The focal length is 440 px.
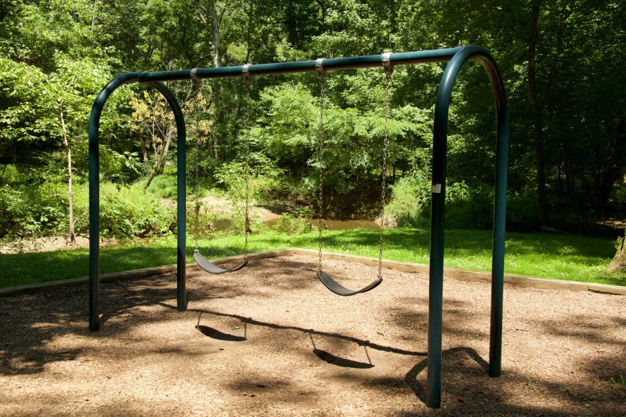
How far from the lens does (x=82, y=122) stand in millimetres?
7789

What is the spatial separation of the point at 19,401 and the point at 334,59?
289cm

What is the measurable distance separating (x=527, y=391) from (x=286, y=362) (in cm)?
153

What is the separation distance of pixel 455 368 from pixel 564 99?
8.87 meters

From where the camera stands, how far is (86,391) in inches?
101

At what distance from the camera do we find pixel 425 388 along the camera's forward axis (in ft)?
8.76

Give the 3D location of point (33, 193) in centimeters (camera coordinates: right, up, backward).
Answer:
(-576, 31, -912)

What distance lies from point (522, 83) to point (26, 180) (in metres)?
12.8

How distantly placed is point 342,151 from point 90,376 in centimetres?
1410

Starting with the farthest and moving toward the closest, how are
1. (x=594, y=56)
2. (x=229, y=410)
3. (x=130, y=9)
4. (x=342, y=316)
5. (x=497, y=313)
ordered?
(x=130, y=9) > (x=594, y=56) > (x=342, y=316) > (x=497, y=313) > (x=229, y=410)

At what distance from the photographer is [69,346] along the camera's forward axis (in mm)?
3254

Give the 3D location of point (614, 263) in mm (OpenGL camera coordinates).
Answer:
(3673, -666, -5395)

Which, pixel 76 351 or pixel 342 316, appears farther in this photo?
pixel 342 316

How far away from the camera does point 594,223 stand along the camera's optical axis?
9.83 metres

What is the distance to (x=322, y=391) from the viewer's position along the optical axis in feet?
8.59

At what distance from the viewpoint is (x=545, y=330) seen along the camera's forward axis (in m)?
3.67

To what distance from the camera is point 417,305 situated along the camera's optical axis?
14.5ft

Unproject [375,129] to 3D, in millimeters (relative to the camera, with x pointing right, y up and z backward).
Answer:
(2190, 2762, -15461)

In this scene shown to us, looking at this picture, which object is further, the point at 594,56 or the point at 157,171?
the point at 157,171

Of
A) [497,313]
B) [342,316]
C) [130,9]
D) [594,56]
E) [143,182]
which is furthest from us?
[130,9]

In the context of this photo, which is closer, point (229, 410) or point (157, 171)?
point (229, 410)

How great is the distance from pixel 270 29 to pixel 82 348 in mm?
23433

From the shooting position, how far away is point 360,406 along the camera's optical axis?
7.96ft
